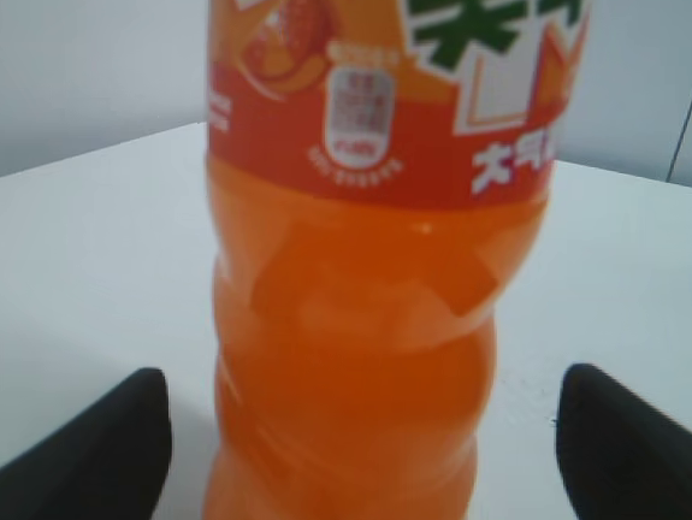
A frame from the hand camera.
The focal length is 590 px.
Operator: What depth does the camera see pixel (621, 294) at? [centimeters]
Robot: 32.9 cm or so.
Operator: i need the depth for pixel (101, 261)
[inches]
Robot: I'd estimate 12.6 in.
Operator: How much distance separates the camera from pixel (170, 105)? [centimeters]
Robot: Pixel (170, 105) sits about 57.7 cm away.
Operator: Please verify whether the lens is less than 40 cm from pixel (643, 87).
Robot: No
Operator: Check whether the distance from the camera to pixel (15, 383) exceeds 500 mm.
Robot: No
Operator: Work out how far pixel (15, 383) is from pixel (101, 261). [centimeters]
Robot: The distance is about 9.7 cm.
